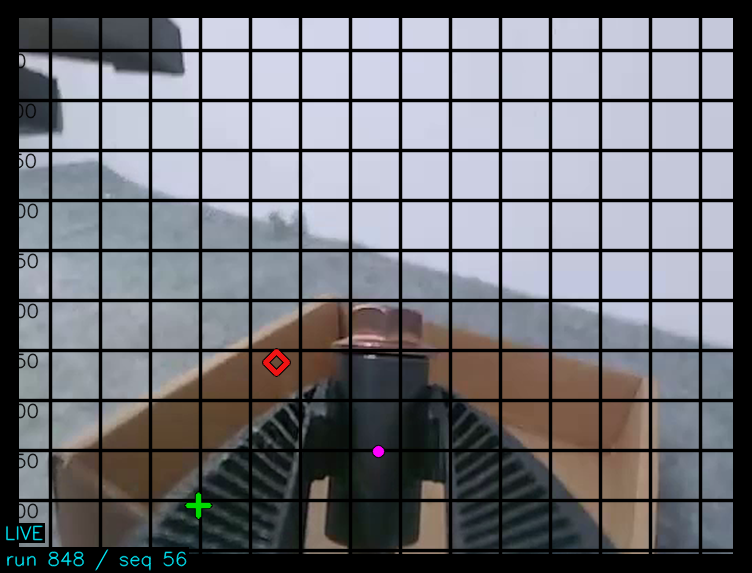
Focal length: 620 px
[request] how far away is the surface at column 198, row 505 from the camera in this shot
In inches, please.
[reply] It's roughly 3.4 inches from the lens.
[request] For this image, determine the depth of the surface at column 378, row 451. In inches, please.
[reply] That's 4.4 inches.
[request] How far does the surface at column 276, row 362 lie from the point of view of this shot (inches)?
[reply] The surface at column 276, row 362 sits about 10.3 inches away.
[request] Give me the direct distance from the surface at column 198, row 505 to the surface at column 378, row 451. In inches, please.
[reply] My estimate is 1.4 inches.
